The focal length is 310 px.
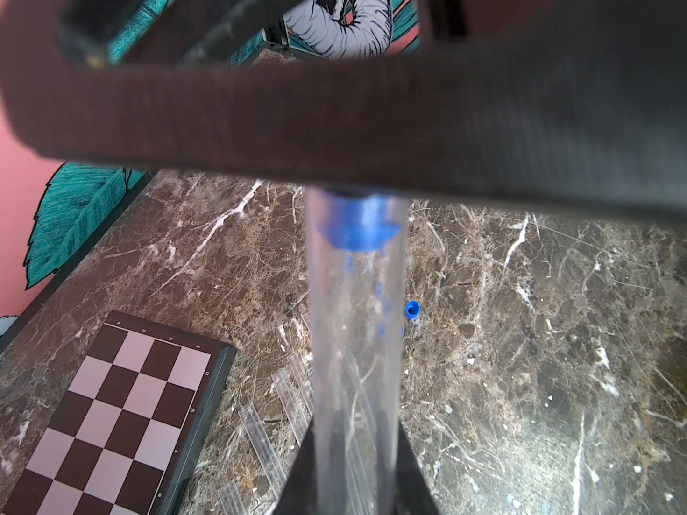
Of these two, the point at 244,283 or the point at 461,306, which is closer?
the point at 461,306

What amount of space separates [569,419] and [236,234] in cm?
41.4

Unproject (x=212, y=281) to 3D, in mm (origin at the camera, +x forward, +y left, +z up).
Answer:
(387, 160, -27)

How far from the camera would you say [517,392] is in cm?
31.9

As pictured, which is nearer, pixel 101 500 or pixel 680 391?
pixel 101 500

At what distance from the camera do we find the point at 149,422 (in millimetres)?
304

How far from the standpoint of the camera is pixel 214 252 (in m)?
0.40

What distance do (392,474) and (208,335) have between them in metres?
0.34

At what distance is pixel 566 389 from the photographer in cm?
31.8

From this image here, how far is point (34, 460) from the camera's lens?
0.30 meters

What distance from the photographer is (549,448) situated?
30.0cm

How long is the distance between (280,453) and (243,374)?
8.3cm

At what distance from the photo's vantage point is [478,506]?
287 millimetres

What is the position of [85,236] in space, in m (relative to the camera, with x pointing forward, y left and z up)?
(0.445, 0.362, 0.028)

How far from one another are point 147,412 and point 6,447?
16.4cm

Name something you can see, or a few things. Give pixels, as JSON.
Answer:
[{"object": "test tube", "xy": [356, 362]}]

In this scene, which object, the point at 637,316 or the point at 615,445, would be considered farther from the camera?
the point at 637,316

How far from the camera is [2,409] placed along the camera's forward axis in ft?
1.13
